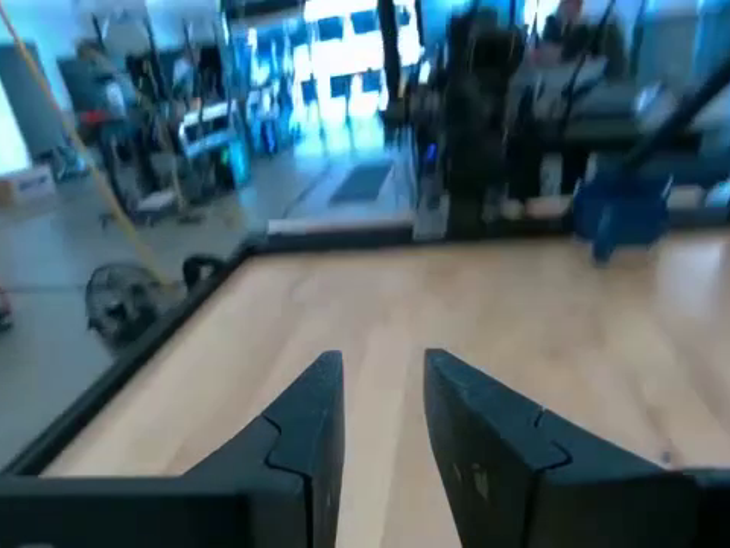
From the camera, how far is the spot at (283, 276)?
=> 72.4 centimeters.
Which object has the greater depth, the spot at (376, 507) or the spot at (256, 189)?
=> The spot at (256, 189).
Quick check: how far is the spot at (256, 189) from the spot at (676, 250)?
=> 368.9 centimeters.
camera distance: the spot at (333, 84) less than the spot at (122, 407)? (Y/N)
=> N.
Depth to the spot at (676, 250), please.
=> 63.1 centimeters.
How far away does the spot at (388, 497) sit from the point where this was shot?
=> 34.1 centimeters.
